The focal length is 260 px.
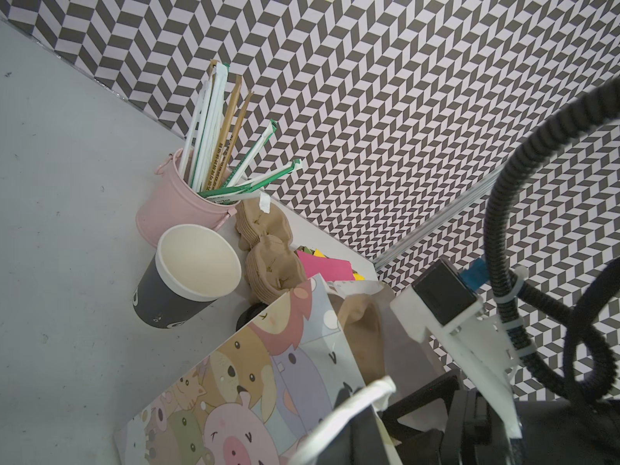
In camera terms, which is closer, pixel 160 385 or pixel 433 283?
pixel 433 283

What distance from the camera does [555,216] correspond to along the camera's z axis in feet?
2.098

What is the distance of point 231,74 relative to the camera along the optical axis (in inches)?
21.96

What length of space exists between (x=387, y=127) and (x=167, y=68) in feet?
1.557

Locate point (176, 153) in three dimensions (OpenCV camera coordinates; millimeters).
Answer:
(-169, -93, 374)

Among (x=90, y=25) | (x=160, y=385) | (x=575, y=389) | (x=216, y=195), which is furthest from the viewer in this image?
(x=90, y=25)

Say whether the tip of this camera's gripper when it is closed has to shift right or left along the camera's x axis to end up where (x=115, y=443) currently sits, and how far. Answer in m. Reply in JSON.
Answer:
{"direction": "left", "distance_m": 0.194}

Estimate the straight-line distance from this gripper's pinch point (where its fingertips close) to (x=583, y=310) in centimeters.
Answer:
11.1

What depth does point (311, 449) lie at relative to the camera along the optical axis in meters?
0.074

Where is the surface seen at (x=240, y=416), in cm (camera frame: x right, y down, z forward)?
(-3.8, 9.7, 14.4)

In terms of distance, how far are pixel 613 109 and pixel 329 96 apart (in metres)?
0.589

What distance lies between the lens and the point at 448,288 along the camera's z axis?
0.468ft

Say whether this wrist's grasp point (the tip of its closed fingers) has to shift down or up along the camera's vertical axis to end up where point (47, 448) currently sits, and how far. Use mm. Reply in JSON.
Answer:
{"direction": "down", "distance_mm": 108}

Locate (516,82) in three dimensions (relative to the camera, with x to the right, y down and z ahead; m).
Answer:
(0.528, -0.359, 0.623)

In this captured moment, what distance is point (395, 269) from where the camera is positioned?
3.171 ft

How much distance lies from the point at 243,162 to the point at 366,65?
1.168 feet

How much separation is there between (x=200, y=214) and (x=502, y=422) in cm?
37.4

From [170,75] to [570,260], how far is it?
988 mm

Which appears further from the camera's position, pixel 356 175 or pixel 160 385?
pixel 356 175

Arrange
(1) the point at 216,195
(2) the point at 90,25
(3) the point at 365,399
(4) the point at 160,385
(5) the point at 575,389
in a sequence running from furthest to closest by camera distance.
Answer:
(2) the point at 90,25
(1) the point at 216,195
(4) the point at 160,385
(5) the point at 575,389
(3) the point at 365,399

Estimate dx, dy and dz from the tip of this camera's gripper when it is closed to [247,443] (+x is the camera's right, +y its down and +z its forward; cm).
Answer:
(-4.6, 4.8, 4.9)

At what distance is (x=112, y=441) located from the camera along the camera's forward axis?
25.7cm

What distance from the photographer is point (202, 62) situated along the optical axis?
21.32 inches

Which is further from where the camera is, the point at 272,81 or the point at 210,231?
the point at 272,81

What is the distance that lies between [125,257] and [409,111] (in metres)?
0.643

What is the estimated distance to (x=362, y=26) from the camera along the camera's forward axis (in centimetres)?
52.6

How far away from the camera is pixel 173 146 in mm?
557
